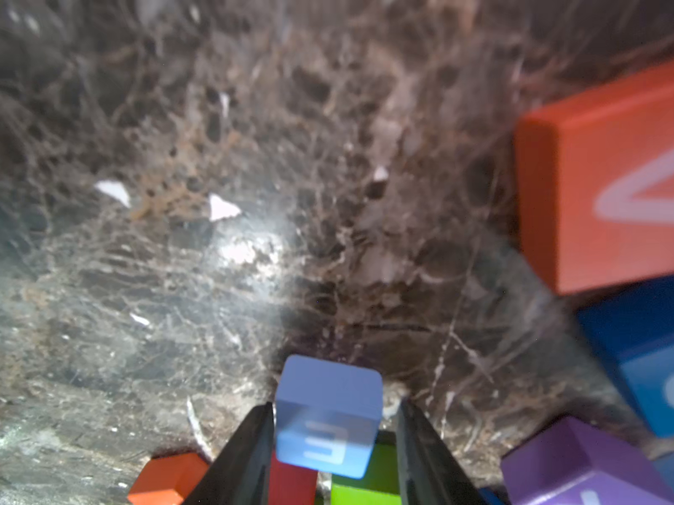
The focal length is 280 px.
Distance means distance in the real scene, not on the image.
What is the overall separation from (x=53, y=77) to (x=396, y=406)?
0.122 m

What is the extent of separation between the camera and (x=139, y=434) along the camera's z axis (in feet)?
0.407

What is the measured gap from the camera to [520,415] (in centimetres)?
9.0

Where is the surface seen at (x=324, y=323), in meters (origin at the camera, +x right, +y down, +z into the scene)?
(-0.004, 0.019, 0.083)

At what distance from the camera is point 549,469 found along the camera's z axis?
0.277ft

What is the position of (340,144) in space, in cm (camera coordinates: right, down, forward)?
(0.1, -2.1, 6.1)

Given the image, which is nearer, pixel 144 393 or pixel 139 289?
pixel 139 289

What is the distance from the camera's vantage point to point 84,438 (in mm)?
133

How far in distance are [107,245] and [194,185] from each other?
1.39 inches

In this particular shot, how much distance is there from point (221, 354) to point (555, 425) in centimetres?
10.8

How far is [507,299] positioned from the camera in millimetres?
72

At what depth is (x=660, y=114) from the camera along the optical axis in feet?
0.134

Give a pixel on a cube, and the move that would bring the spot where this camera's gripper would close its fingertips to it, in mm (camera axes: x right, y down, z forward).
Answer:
(640, 188), offset (48, -62, -49)

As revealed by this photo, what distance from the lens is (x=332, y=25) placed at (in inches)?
2.05

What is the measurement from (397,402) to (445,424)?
18 mm

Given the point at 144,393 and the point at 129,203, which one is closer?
the point at 129,203

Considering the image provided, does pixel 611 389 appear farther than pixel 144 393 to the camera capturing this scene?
No

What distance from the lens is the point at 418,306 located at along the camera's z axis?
7.6 centimetres
